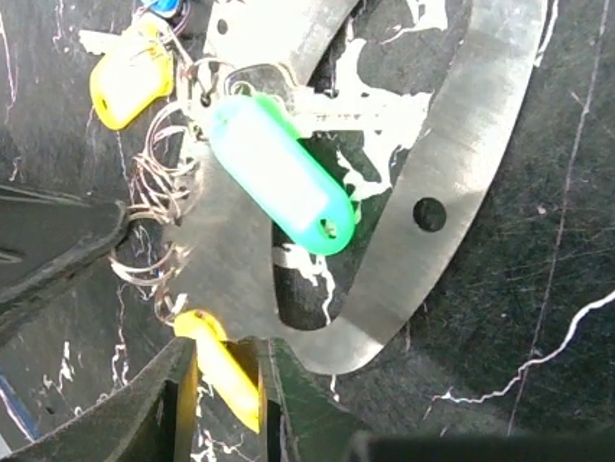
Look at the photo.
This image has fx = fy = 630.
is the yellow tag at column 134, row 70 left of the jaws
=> Yes
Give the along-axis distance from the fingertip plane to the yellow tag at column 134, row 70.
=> 95 mm.
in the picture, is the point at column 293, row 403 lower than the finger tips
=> Yes.
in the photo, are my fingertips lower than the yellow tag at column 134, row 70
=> Yes.
